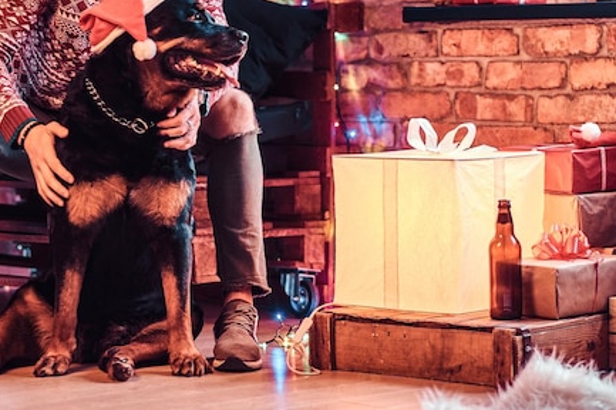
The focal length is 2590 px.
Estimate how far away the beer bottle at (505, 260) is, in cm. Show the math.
Opposite edges: (505, 199), (505, 320)
Physical size: about 25.0 cm
Size in the image = 320 - 199 = 121 px
Depth = focal length * physical size / size in the image = 2590 * 25.0 / 121 = 535.1 cm
